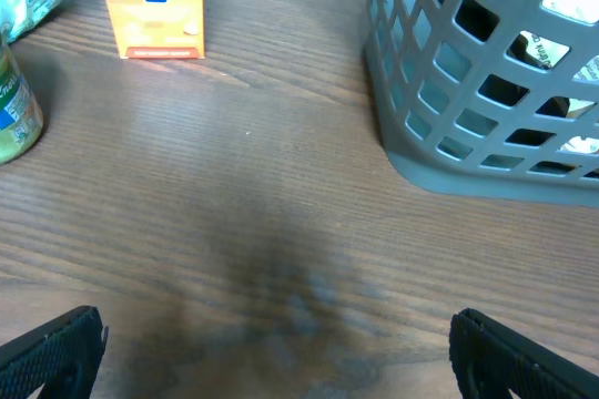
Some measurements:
Operator: From the wrist camera view, is the container located at (480, 128) on the gripper's left side? (yes/no)
Robot: No
Operator: Left of the end effector or right of it, where's the orange Redoxon box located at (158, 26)?
Robot: Left
Operator: Tool frame: the orange Redoxon box's up/down offset from the tool axis? No need to be exact.
Robot: Up: 7 centimetres
